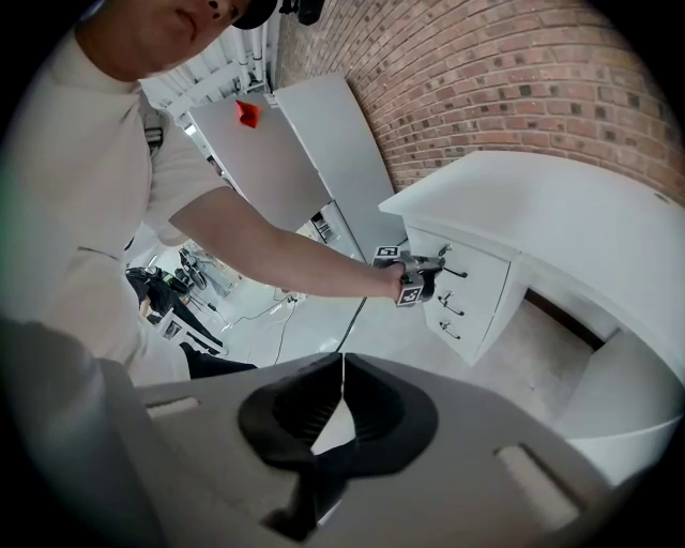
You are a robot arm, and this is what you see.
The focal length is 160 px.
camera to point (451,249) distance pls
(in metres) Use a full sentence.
From the look of it, point (451,249) is 0.358m from the camera.
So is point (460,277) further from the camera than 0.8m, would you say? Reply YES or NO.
NO
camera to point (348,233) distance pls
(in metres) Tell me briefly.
The camera sees point (348,233) at a depth of 1.260m.
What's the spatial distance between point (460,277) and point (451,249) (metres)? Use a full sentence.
In the real scene, point (460,277) and point (451,249) are separated by 0.088m, point to point.
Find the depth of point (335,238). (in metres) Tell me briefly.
In this image, the depth of point (335,238) is roughly 2.372m.
